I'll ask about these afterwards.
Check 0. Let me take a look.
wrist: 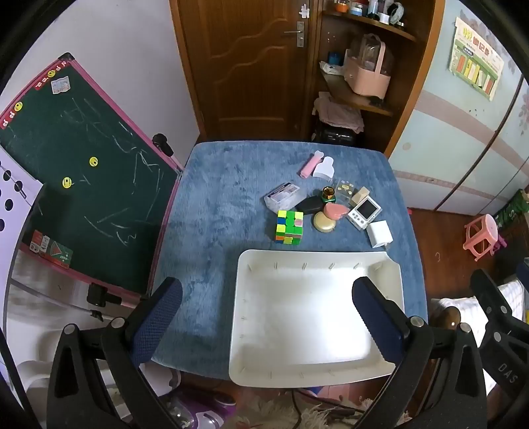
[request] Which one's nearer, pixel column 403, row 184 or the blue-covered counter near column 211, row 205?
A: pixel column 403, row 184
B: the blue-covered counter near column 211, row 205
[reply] B: the blue-covered counter near column 211, row 205
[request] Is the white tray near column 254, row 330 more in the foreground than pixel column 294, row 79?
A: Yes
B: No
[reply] A: Yes
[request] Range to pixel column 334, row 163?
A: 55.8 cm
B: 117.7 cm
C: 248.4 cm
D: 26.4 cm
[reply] A: 55.8 cm
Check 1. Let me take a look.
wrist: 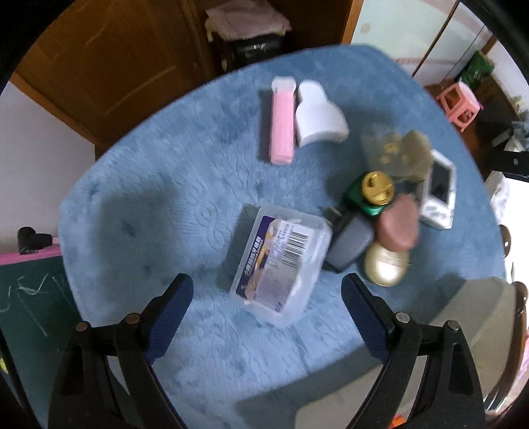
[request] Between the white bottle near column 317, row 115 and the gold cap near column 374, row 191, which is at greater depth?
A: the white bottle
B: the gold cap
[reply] A: the white bottle
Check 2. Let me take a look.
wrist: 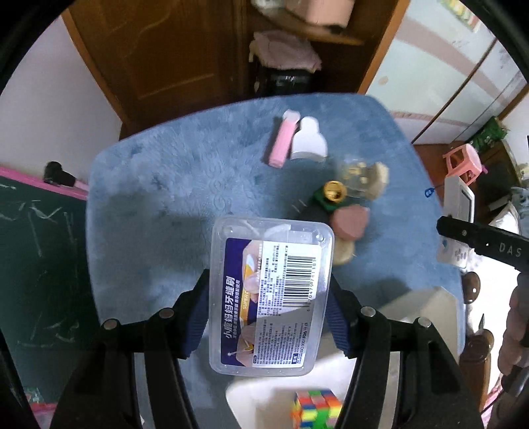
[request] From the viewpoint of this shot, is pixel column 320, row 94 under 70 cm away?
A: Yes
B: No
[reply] A: Yes
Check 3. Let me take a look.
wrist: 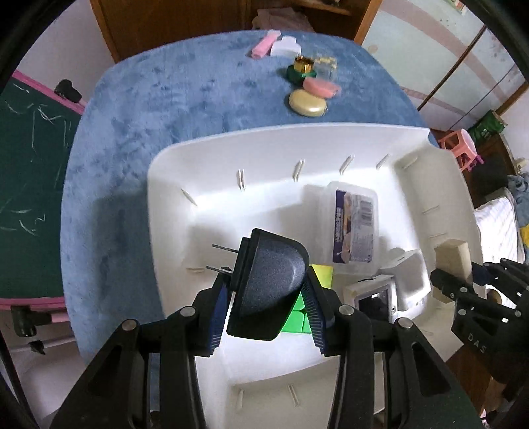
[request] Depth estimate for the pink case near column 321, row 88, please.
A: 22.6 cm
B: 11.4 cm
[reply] A: 22.6 cm
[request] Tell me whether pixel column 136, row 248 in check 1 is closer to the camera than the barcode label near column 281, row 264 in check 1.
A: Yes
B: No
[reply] B: No
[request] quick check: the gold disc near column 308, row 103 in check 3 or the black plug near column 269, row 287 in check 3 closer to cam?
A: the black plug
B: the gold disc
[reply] A: the black plug
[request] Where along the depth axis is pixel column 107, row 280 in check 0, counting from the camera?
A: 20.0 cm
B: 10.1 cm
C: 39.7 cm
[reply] C: 39.7 cm
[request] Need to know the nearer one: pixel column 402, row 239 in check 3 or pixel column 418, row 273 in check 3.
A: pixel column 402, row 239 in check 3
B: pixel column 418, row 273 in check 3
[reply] B: pixel column 418, row 273 in check 3
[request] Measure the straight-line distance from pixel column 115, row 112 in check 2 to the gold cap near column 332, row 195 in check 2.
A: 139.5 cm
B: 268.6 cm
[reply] A: 139.5 cm
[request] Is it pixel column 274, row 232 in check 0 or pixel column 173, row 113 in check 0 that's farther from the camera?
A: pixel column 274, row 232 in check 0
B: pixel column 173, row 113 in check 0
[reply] B: pixel column 173, row 113 in check 0
